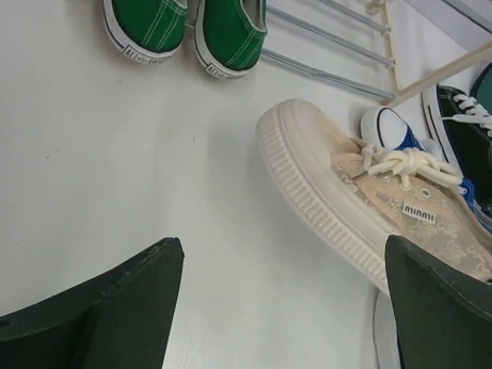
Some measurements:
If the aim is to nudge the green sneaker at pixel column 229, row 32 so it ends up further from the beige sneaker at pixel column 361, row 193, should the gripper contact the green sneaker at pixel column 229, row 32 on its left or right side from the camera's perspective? right
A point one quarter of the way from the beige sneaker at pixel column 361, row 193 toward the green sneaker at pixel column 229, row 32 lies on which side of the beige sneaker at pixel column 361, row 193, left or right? left
